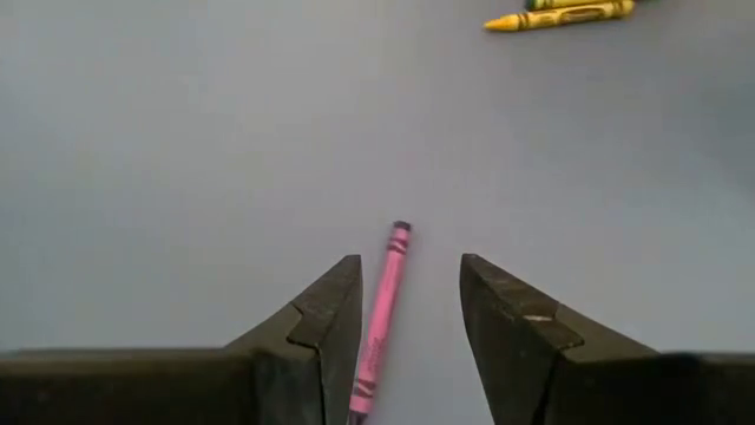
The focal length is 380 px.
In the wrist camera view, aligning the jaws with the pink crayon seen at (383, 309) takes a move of 0.8 cm to the left and 4.1 cm down.
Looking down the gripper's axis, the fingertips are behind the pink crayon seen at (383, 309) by 4.2 cm.
